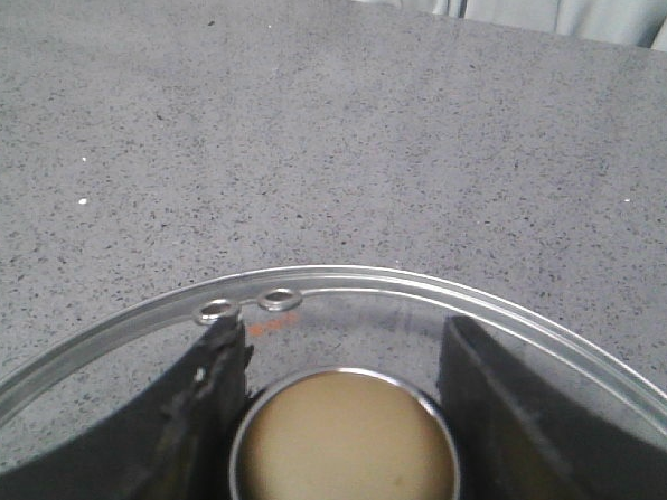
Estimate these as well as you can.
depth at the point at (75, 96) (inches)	15.8
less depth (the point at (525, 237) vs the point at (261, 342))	point at (261, 342)
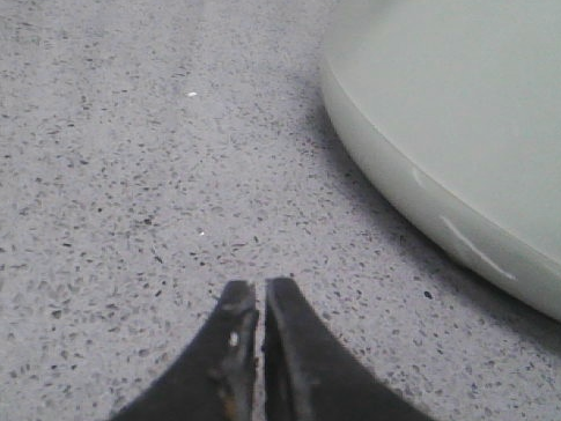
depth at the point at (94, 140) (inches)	8.5
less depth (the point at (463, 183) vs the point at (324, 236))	point at (463, 183)
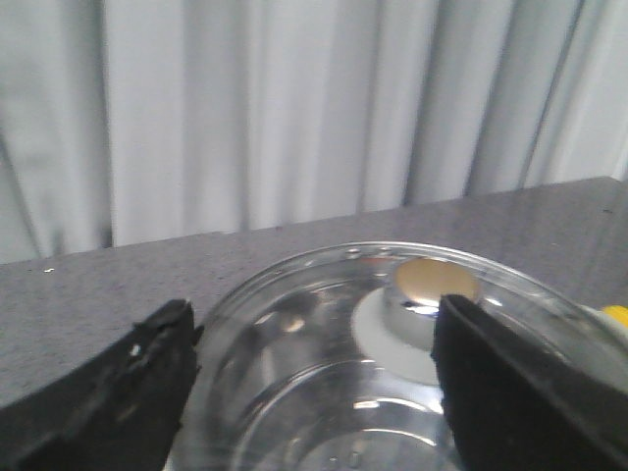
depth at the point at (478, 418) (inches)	3.6
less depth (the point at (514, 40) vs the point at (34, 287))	point at (34, 287)
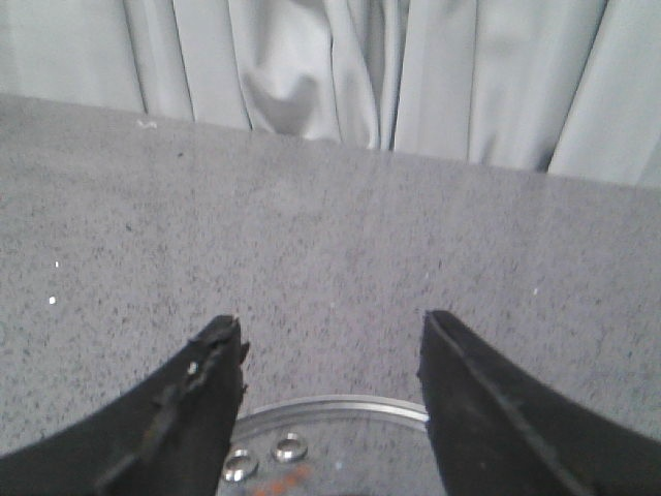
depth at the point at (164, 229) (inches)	15.9
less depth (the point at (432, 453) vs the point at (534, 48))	point at (432, 453)
